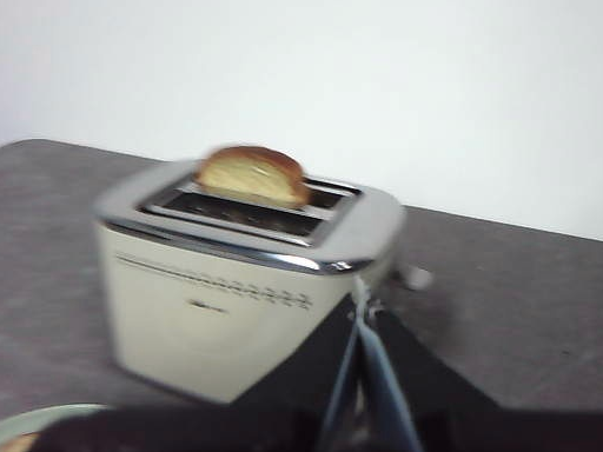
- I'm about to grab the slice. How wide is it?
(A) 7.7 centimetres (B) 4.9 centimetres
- B
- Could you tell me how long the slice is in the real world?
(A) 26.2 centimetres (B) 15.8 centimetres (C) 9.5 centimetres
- C
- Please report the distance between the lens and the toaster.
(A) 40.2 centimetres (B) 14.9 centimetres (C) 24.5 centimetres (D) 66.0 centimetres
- A
